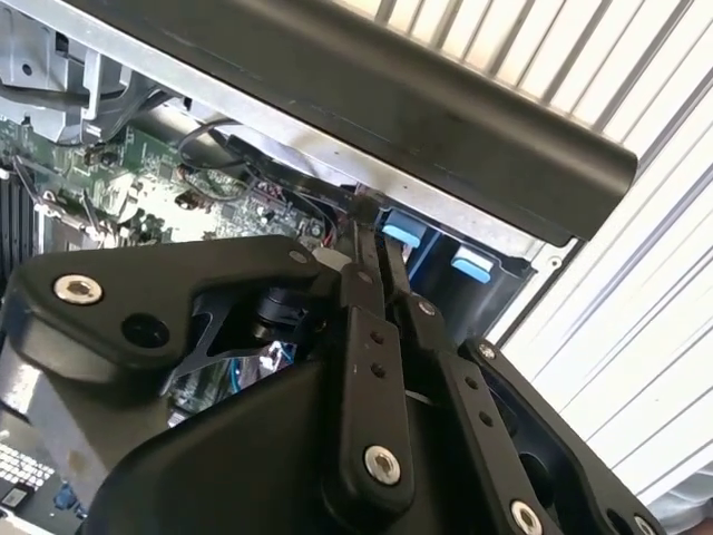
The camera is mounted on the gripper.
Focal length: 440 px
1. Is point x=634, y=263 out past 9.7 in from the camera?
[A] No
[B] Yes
[B]
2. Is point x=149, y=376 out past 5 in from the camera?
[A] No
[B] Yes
[A]
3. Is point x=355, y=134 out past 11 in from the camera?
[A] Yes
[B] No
[B]
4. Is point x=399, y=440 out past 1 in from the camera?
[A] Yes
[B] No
[A]
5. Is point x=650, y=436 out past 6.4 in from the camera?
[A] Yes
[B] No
[A]
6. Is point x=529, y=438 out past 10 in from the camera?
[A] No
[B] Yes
[A]
